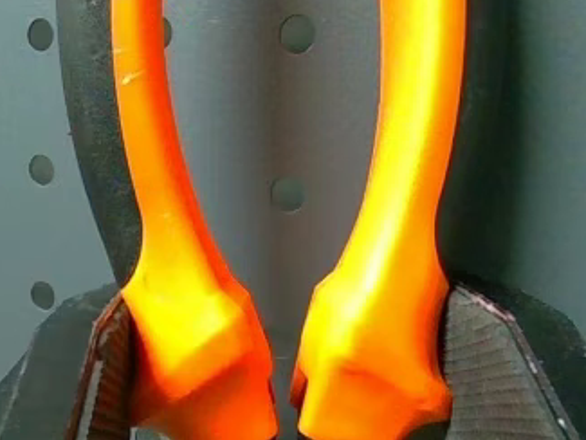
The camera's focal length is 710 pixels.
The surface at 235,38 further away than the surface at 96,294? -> Yes.
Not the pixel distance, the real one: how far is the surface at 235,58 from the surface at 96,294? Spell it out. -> Two inches.
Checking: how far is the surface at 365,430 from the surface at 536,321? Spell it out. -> One inch.
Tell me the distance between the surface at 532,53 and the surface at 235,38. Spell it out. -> Two inches.
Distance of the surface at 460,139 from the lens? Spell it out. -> Three inches.
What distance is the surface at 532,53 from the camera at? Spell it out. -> Four inches.
